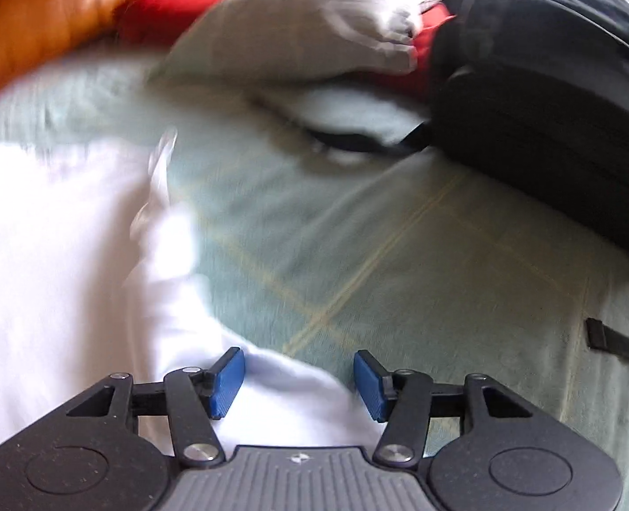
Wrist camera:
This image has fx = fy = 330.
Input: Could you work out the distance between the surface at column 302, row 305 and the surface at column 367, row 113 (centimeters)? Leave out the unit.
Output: 28.7
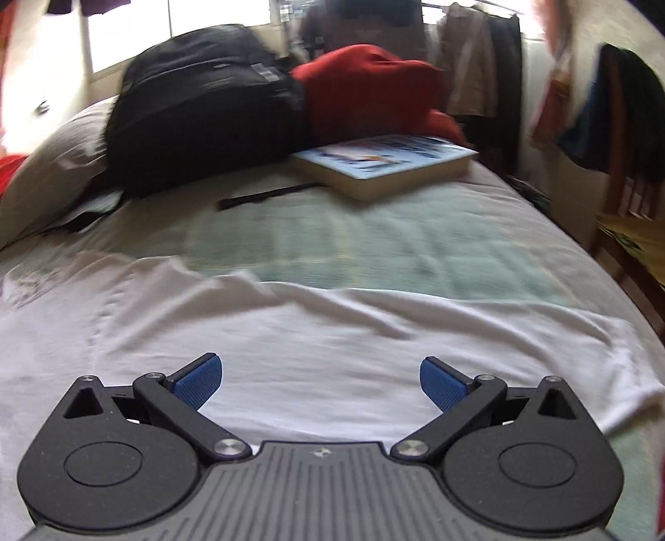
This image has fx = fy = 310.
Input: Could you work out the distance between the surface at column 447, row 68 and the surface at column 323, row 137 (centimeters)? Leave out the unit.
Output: 135.7
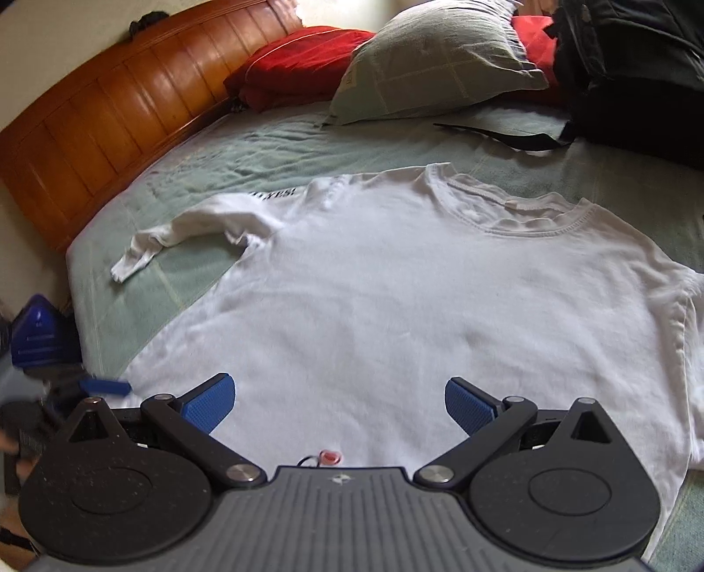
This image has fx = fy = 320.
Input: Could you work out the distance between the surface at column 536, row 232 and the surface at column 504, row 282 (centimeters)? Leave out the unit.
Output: 7.2
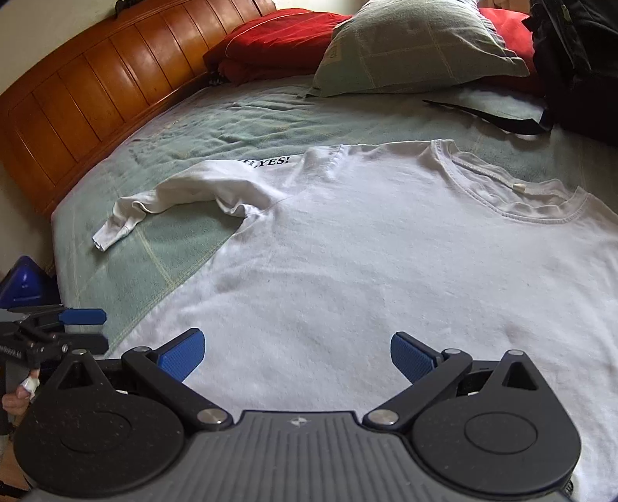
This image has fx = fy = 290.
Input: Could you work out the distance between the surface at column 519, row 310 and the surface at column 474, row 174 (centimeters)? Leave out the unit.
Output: 17.1
